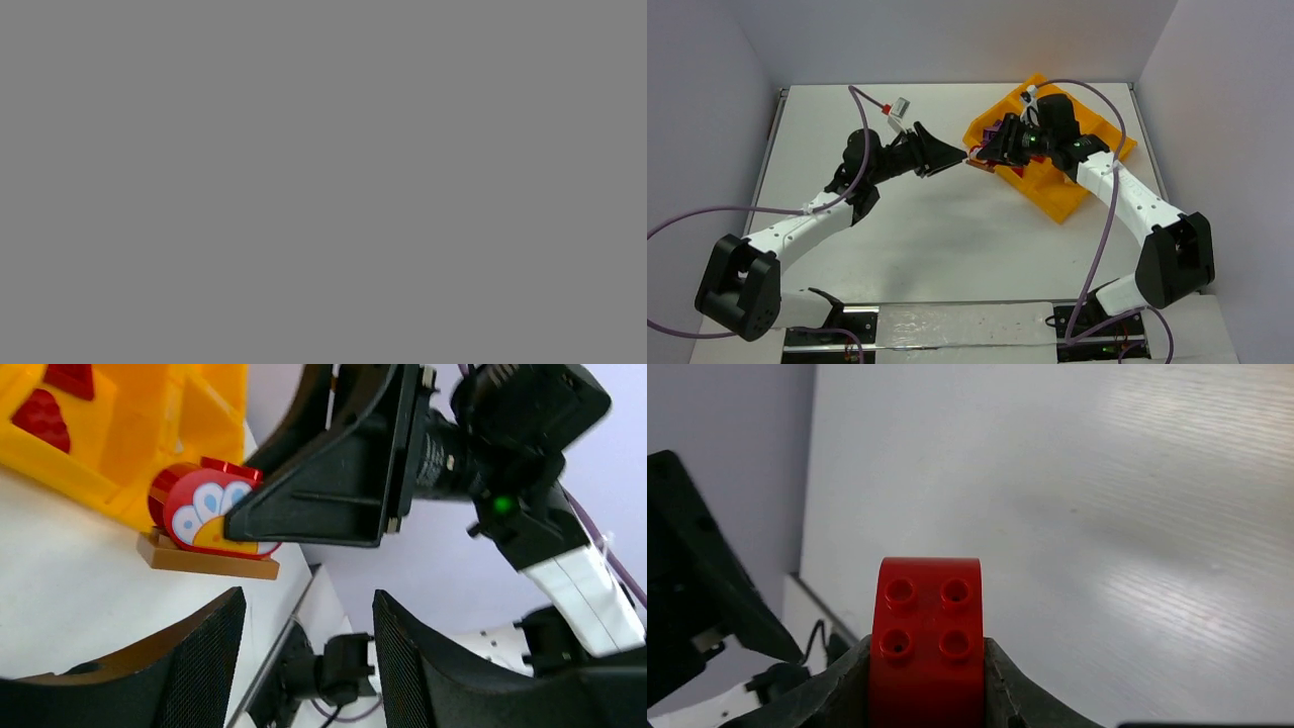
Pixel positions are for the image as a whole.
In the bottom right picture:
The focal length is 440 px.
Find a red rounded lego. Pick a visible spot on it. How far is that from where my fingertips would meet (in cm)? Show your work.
Where the fingertips would meet: at (930, 643), depth ≈ 14.9 cm
Red rounded lego: at (926, 648), depth ≈ 12.1 cm
Ahead = object depth − fingertip depth = 12.1 − 14.9 = -2.8 cm
Right of the fingertips ≈ 0.0 cm
Down from the fingertips ≈ -0.2 cm
Straight-line distance = √(ahead² + right² + down²) = √((-2.8)² + 0.0² + (-0.2)²) = 2.8 cm
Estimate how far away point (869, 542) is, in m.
0.571
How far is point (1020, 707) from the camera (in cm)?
8.5
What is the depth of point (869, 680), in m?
0.119
